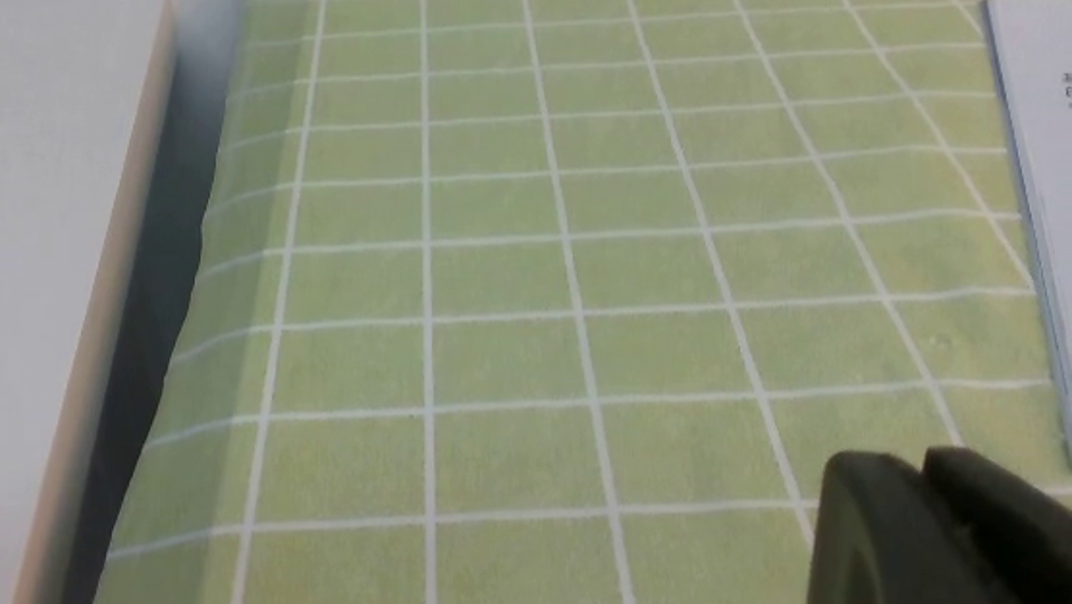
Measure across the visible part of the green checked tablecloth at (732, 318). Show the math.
Actual size ≈ 27.8 cm
Edges: (189, 318), (1038, 318)
Apparent size = 1038 − 189 = 849 px
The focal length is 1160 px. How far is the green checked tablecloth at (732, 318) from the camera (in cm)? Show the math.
Distance from the camera = focal length × actual size ÷ apparent size = 1160 × 27.8 ÷ 849 = 38.0 cm
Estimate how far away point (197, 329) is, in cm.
39.5
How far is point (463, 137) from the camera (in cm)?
47.9
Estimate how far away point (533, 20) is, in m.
0.563
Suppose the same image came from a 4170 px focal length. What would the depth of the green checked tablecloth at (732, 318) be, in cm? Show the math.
Distance from the camera = focal length × actual size ÷ apparent size = 4170 × 27.8 ÷ 849 = 136.5 cm
